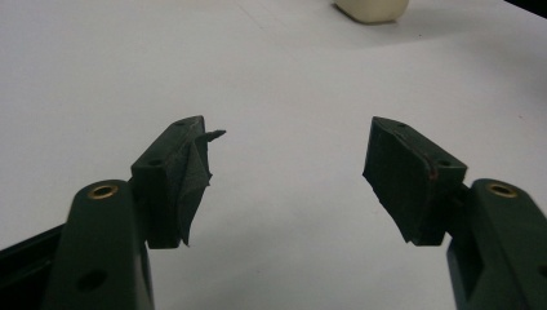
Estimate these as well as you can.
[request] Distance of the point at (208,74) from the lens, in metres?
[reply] In camera coordinates, the point at (208,74) has a depth of 0.232 m.
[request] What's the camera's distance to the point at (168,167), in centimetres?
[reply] In camera coordinates, the point at (168,167) has a depth of 7.5 cm.
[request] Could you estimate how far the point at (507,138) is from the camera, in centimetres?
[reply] The point at (507,138) sits 23.3 cm from the camera.
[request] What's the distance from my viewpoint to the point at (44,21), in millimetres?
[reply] Seen from the camera, the point at (44,21) lies at a depth of 248 mm.
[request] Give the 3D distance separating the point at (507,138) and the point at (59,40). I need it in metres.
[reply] A string stretched from the point at (507,138) to the point at (59,40) would measure 0.384 m.
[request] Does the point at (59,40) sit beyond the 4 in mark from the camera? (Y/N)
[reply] Y
